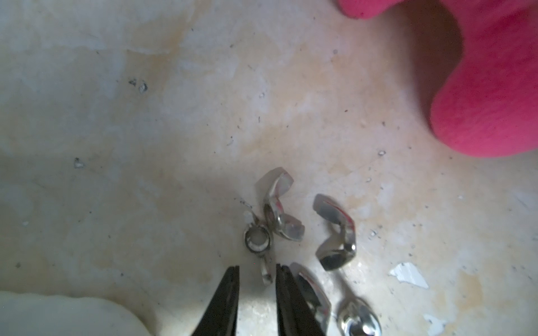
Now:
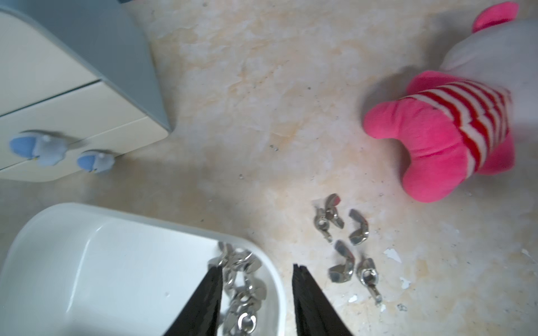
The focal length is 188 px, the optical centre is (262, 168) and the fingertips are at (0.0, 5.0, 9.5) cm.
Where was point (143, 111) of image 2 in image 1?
out of view
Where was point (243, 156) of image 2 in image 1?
[75, 117]
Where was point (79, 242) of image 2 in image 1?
out of view
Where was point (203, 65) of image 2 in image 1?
out of view
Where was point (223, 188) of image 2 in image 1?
[47, 194]
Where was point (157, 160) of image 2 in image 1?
out of view
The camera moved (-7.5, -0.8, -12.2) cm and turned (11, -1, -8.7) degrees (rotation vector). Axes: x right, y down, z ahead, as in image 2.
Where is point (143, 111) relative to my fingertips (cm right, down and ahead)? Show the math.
In image 1: out of view, so can't triangulate
Depth by eye ≈ 18.0 cm
Right of the camera ≈ -11.4 cm
Down from the camera ≈ -5.1 cm
From the fingertips = (right, down, depth) − fingertips = (-11.4, -5.1, 18.0) − (0.0, 5.0, 9.5) = (-11.4, -10.1, 8.5) cm
Between the fingers? no
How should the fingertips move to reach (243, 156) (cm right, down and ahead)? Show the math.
In image 1: (75, 117)
Lens distortion: small
With the camera's turn undone = (75, 117) rotated by (-11, 1, 8.7) degrees = (96, 129)
Parallax in x = 96 − 243 = -147 px
Pixels from centre = 96 − 262 = -166 px
Depth = (focal length × move right − pixels from centre × move ahead) ÷ parallax = (188 × (-7.5) − (-166) × (-12.2)) ÷ (-147) = (-1410 − 2025.2) ÷ (-147) = -3435.2 ÷ (-147) = 23.4 cm
Right of the camera ≈ -2.4 cm
Down from the camera ≈ -1.3 cm
From the fingertips = (right, down, depth) − fingertips = (-2.4, -1.3, 23.4) − (0.0, 5.0, 9.5) = (-2.4, -6.3, 13.9) cm
Between the fingers? no
